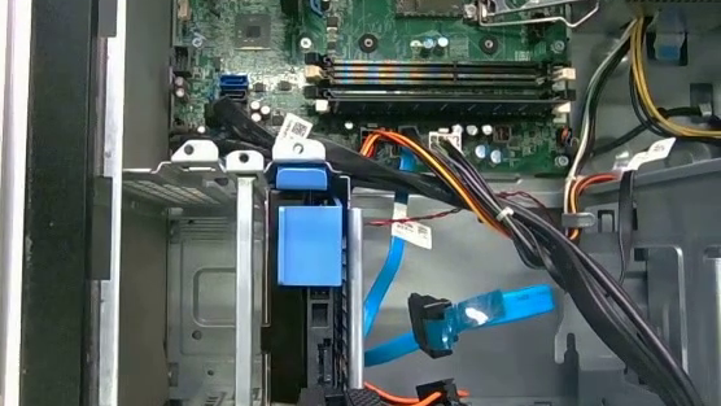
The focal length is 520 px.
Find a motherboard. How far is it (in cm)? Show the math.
Location: (345, 14)
Edge pixels: (175, 36), (567, 36)
Span in pixels = 567 - 175 = 392 px
Real span ≈ 24.2 cm
Depth = focal length * real span / span in pixels = 520 * 24.2 / 392 = 32.1 cm
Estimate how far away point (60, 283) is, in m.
0.151
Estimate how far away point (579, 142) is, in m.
0.309
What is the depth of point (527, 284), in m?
0.328
